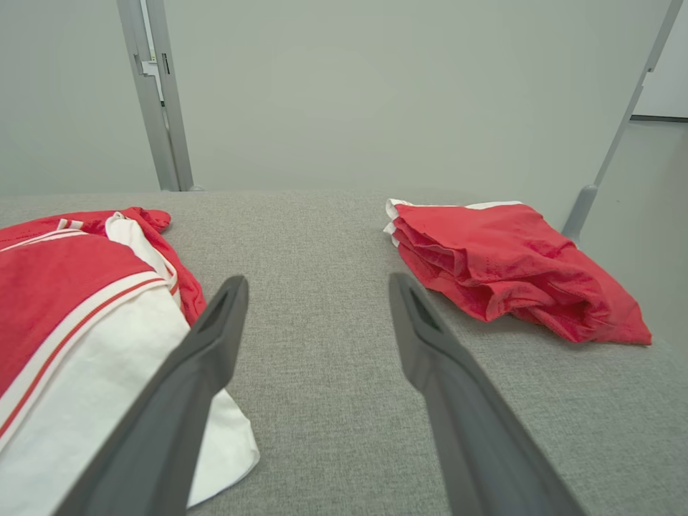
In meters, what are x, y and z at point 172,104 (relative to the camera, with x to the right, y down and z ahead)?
(-0.339, -0.304, 0.659)

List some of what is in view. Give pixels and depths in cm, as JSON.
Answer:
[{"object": "white sleeve", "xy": [82, 386], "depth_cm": 16.7}]

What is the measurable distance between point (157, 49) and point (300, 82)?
0.27 metres

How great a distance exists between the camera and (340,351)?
23.5 centimetres

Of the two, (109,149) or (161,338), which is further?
(109,149)

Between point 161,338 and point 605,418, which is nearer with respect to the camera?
point 161,338

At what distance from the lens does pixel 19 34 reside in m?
0.54

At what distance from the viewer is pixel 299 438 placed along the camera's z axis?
187mm

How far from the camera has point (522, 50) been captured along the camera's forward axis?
71.9cm

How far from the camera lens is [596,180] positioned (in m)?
0.92

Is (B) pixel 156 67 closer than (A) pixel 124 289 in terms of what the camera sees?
No

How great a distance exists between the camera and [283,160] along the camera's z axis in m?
0.76

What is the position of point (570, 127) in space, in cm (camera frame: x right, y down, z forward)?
(50.2, -29.2, 83.0)

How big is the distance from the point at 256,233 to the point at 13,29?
0.65 m

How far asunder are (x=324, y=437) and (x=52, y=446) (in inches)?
5.35

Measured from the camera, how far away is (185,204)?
40.0 centimetres

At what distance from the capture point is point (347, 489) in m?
0.17

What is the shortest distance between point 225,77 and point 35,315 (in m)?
0.61
